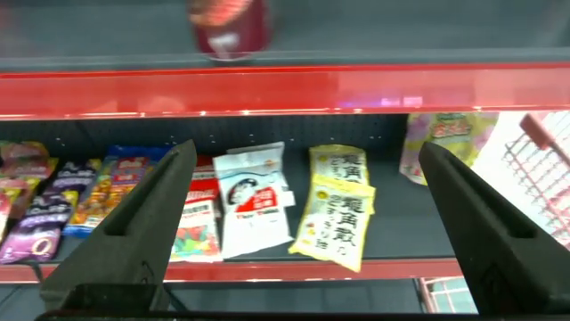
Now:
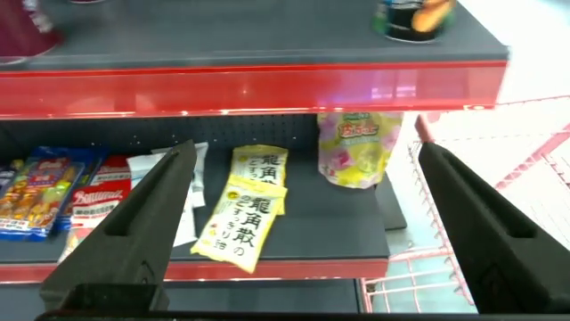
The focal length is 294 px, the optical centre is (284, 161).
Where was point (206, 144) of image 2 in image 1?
[282, 143]
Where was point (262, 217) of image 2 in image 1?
[357, 216]
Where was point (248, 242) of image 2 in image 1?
[349, 241]
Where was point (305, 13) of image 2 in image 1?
[500, 14]
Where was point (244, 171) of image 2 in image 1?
[327, 171]
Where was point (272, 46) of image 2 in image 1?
[509, 46]
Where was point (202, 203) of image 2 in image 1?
[292, 203]
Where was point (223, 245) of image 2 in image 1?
[325, 245]
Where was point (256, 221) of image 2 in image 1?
[352, 220]
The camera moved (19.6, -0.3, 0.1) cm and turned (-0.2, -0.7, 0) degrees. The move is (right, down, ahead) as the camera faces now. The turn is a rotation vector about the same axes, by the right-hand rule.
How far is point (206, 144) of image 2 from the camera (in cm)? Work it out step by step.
In image 1: (282, 143)
Lens distortion: small
Without the rotation = (282, 143) rotated by (0.2, 0.7, 0) degrees = (286, 142)
Disparity in x = 286 - 206 = 80 px
Pixels from centre = 286 - 284 = 2 px
Depth = (focal length * move right - pixels from centre * move ahead) / disparity = (294 * 19.6 - 2 * 0.1) / 80 = (5762.4 - 0.2) / 80 = 5762.2 / 80 = 72.0 cm
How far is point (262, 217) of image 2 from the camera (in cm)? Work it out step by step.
In image 1: (357, 216)
Lens distortion: small
Without the rotation = (357, 216) rotated by (0.2, 0.7, 0) degrees = (361, 215)
Disparity in x = 361 - 262 = 99 px
Pixels from centre = 361 - 284 = 77 px
Depth = (focal length * move right - pixels from centre * move ahead) / disparity = (294 * 19.6 - 77 * 0.1) / 99 = (5762.4 - 7.7) / 99 = 5754.7 / 99 = 58.1 cm
